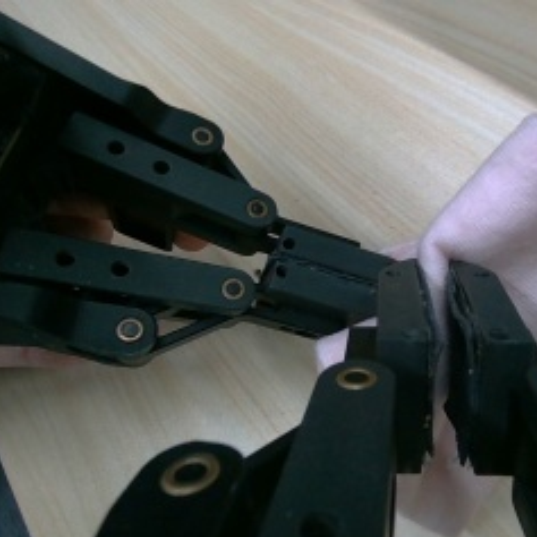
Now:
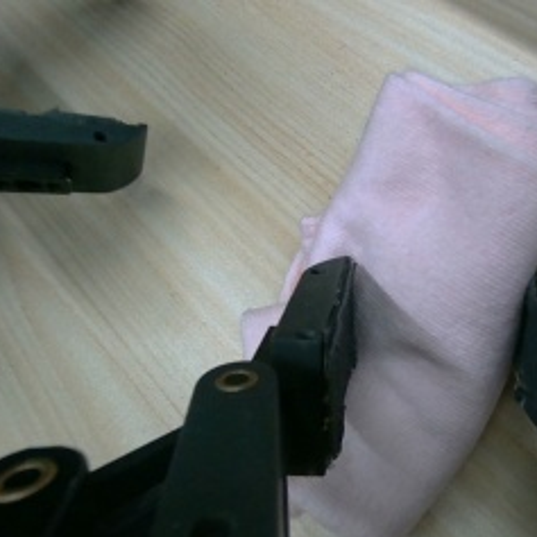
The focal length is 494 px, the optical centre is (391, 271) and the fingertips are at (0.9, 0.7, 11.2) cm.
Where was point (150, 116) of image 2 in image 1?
[240, 156]
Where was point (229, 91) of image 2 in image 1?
[310, 141]
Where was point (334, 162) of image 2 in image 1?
[395, 199]
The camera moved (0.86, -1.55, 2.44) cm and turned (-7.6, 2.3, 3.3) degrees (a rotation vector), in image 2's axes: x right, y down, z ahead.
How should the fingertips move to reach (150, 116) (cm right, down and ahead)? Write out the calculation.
In image 1: (240, 156)
Lens distortion: small
With the camera's turn undone = (240, 156) rotated by (7.6, -2.3, -3.3) degrees = (203, 92)
Disparity in x = 203 - 150 = 53 px
Pixels from centre = 203 - 391 = -188 px
Depth = (focal length · move right - pixels from centre · move ahead) / disparity = (494 · 0.86 - (-188) · 2.44) / 53 = (424.84 - (-458.72)) / 53 = 883.56 / 53 = 16.7 cm
Right of the camera = (x - centre x) · depth / focal length = (150 - 391) · 16.7 / 494 = -8.1 cm
Down from the camera = (y - centre y) · depth / focal length = (116 - 271) · 16.7 / 494 = -5.2 cm
From the fingertips = (right, down, depth) - fingertips = (-8.1, -5.2, 16.7) - (0.9, 0.7, 11.2) = (-9.0, -5.9, 5.5) cm
Would closing now pinch that exact spot? no
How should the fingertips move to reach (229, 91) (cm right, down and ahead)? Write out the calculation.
In image 1: (310, 141)
Lens distortion: small
With the camera's turn undone = (310, 141) rotated by (7.6, -2.3, -3.3) degrees = (276, 72)
Disparity in x = 276 - 229 = 47 px
Pixels from centre = 276 - 391 = -115 px
Depth = (focal length · move right - pixels from centre · move ahead) / disparity = (494 · 0.86 - (-115) · 2.44) / 47 = (424.84 - (-280.6)) / 47 = 705.44 / 47 = 15.0 cm
Right of the camera = (x - centre x) · depth / focal length = (229 - 391) · 15.0 / 494 = -4.9 cm
Down from the camera = (y - centre y) · depth / focal length = (91 - 271) · 15.0 / 494 = -5.5 cm
From the fingertips = (right, down, depth) - fingertips = (-4.9, -5.5, 15.0) - (0.9, 0.7, 11.2) = (-5.8, -6.2, 3.8) cm
Would closing now pinch that exact spot? no
